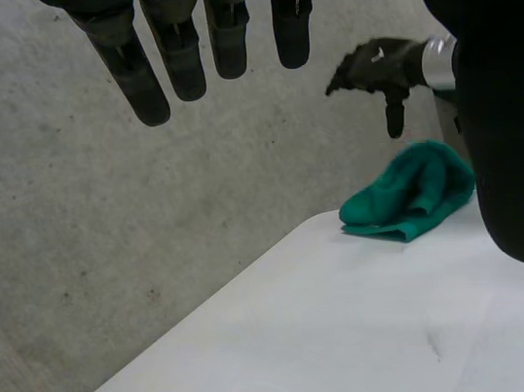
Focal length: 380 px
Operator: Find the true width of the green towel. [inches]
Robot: 7.7 inches
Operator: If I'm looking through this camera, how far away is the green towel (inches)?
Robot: 24.2 inches
